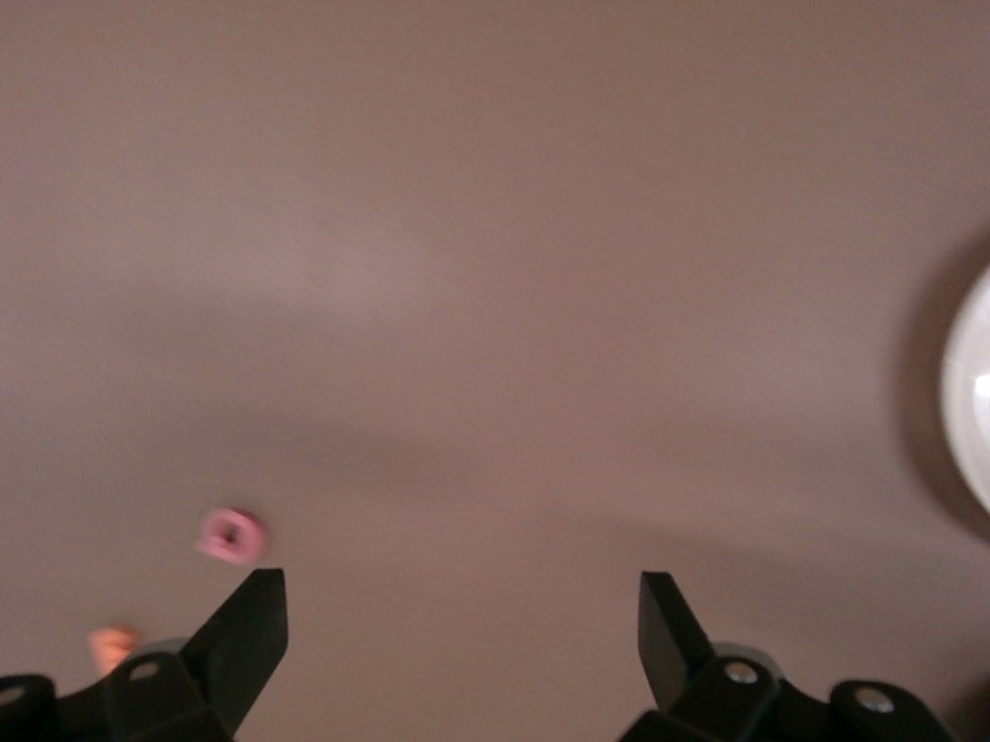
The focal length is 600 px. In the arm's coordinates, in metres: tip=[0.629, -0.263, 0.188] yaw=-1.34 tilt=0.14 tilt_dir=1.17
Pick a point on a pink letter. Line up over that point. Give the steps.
Pink letter: pixel (229, 535)
Where the gripper would land: (520, 480)
Error right in the image: about -0.186 m
Error up in the image: about -0.035 m
Image right, in the arm's axes = (cos(yaw), sin(yaw)) = (cos(-1.34), sin(-1.34)) = (0.229, -0.973)
Image up, in the arm's axes = (-sin(yaw), cos(yaw)) = (0.973, 0.229)
Move = error right * image right + error up * image up = -0.186 * (0.229, -0.973) + (-0.035) * (0.973, 0.229) = (-0.077, 0.173) m
Goal = tip + move = (0.629, -0.263) + (-0.077, 0.173) = (0.552, -0.090) m
Length of the move = sqrt((-0.077)^2 + 0.173^2) = 0.189 m
Already lined up (within 0.02 m)? 0.189 >= 0.02, so no
